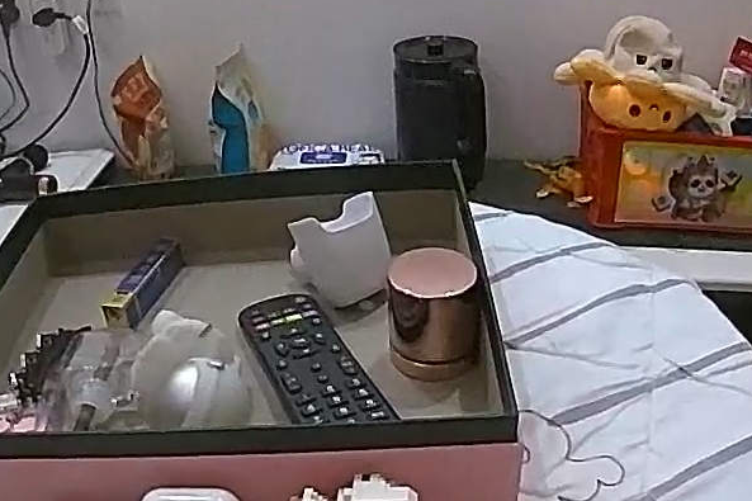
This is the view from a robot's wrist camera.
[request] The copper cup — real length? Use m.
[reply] That's around 0.066 meters.
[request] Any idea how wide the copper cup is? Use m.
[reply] Close to 0.044 meters.
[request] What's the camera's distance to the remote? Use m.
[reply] Roughly 0.399 meters.
